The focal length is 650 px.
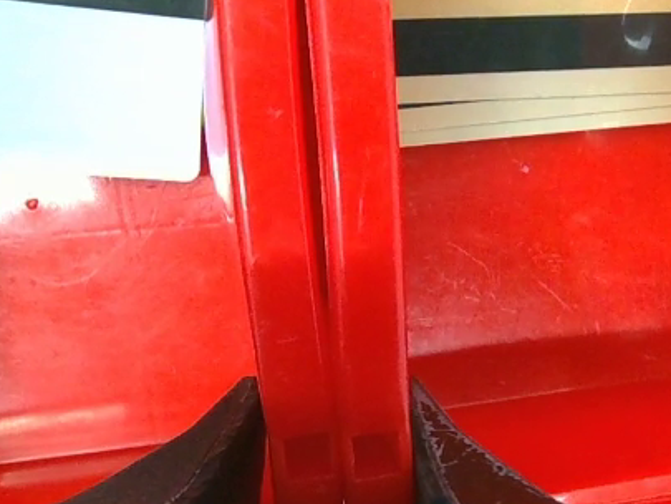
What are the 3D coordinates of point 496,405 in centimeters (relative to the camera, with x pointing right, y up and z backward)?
(4.6, -4.4, -18.1)

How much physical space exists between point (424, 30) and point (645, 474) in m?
0.121

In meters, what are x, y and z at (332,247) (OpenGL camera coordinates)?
(0.000, 0.001, -0.092)

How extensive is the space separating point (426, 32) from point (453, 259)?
57 mm

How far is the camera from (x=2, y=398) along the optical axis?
0.162 meters

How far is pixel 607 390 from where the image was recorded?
184 mm

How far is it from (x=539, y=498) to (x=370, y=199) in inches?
1.78

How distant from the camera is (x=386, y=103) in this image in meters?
0.088

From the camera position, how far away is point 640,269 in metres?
0.180

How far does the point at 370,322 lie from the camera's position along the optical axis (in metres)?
0.095

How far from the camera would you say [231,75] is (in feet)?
0.287

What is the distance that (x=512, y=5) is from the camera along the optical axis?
15.7cm

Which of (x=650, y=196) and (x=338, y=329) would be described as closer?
(x=338, y=329)

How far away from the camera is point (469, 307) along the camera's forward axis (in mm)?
175

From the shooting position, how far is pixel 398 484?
9.9cm

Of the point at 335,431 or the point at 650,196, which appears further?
the point at 650,196

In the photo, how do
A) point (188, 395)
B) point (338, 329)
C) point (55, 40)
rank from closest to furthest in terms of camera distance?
point (338, 329), point (55, 40), point (188, 395)

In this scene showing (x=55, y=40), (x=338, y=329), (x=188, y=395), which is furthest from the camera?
(x=188, y=395)

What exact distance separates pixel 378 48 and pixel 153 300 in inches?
3.89

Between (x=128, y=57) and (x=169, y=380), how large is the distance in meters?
0.078

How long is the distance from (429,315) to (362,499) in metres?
0.080

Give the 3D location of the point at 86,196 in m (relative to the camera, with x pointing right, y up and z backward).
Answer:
(-0.058, 0.013, -0.155)
